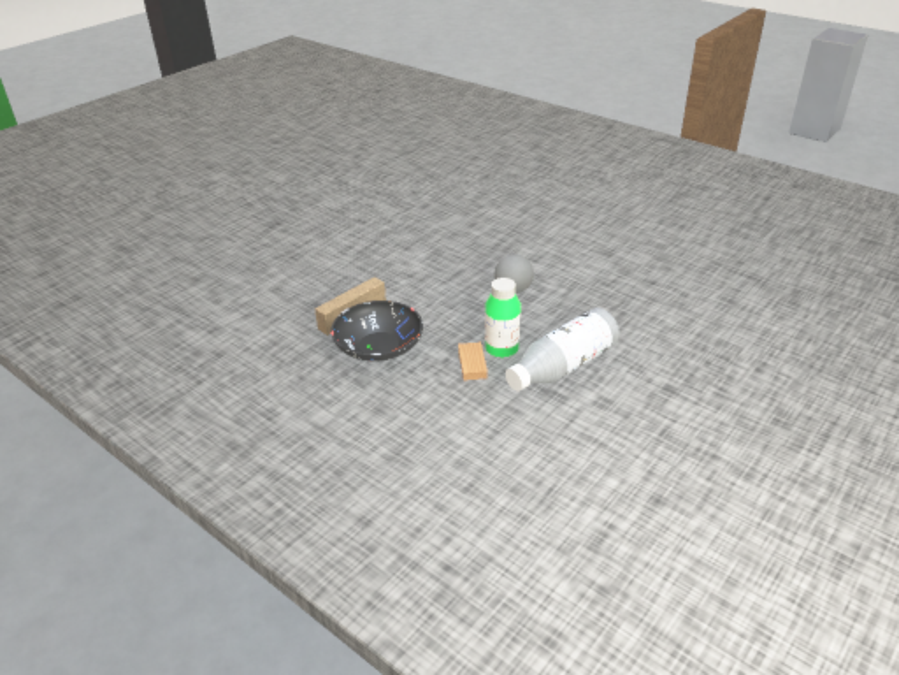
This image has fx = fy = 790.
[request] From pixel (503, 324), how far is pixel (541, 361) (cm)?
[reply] 8
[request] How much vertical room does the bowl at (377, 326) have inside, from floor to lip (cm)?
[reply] 3
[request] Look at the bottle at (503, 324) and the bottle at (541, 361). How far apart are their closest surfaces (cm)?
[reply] 3
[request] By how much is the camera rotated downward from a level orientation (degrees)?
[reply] 37
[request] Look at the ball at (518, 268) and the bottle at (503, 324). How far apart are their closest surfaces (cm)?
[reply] 8
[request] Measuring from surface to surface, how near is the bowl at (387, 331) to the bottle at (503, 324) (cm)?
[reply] 8
